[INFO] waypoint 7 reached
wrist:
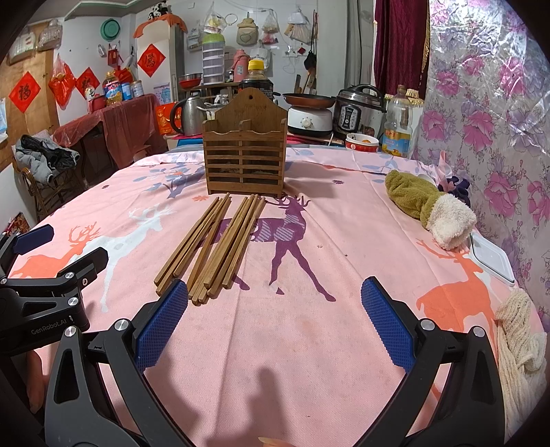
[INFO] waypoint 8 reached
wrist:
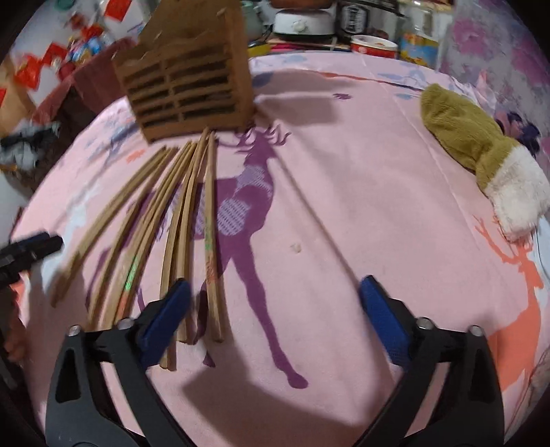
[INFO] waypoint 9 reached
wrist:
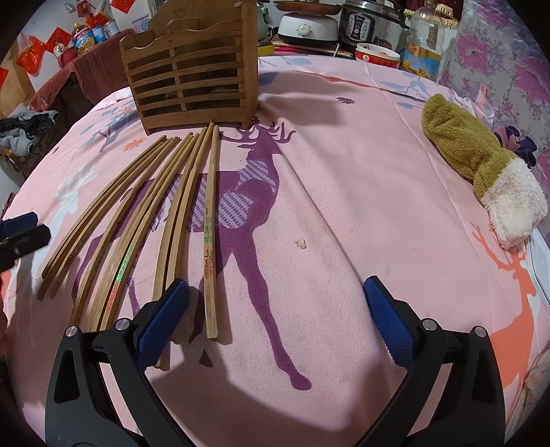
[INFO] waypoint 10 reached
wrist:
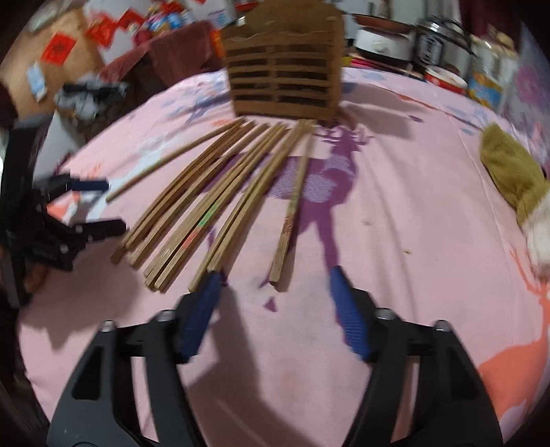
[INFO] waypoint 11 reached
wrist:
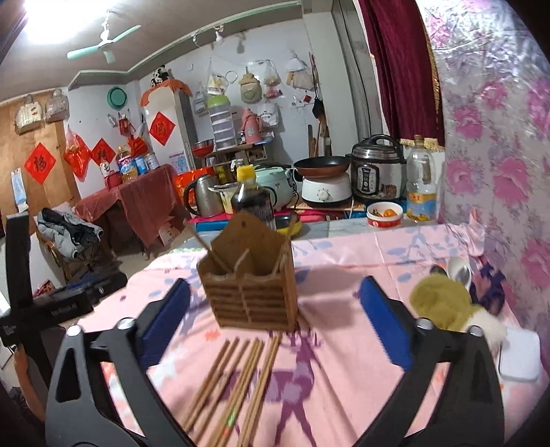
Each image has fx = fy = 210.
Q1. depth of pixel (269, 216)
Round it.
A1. 15in

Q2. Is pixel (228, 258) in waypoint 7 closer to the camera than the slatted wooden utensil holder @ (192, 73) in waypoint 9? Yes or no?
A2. no

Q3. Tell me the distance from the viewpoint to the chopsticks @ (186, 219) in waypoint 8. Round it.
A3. 6in

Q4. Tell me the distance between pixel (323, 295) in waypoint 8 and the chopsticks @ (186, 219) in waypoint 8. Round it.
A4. 4in

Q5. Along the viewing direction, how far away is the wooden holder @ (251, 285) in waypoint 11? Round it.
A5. 12in

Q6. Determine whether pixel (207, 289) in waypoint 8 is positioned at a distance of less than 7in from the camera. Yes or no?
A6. yes

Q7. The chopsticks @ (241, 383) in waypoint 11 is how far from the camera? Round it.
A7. 9in

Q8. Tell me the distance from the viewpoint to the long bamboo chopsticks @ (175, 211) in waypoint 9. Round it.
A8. 5in

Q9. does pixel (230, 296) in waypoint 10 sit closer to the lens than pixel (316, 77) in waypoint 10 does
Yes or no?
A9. yes

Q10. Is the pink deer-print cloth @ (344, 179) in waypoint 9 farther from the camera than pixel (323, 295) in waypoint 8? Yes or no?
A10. yes

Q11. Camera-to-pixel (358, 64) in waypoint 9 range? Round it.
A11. 14in

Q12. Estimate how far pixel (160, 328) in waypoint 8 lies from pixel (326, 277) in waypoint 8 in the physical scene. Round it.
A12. 3in

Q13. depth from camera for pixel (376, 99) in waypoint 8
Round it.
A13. 9in

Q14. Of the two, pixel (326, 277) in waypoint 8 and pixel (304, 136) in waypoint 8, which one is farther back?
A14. pixel (304, 136) in waypoint 8

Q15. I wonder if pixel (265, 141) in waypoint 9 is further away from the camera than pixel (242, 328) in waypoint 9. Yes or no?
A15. yes

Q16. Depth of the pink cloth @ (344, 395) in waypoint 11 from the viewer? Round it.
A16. 7in

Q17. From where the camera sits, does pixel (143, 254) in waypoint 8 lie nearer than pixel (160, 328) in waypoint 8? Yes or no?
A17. no

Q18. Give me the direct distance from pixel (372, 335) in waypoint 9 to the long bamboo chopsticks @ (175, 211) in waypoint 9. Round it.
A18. 6in

